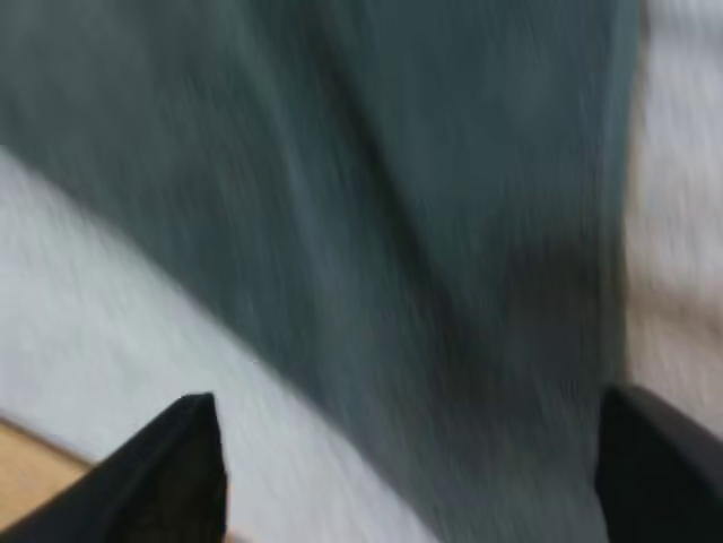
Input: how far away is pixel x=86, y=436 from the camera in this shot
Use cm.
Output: Depth: 29.9 cm.
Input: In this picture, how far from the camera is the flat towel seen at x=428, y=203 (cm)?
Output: Maybe 22.7 cm.
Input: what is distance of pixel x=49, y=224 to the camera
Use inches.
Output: It's roughly 11.5 in from the lens.
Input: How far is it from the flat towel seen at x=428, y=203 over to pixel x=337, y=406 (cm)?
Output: Looks like 8.2 cm.
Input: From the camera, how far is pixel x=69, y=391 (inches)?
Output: Somewhere near 11.8 in.
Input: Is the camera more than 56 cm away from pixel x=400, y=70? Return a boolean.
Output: false
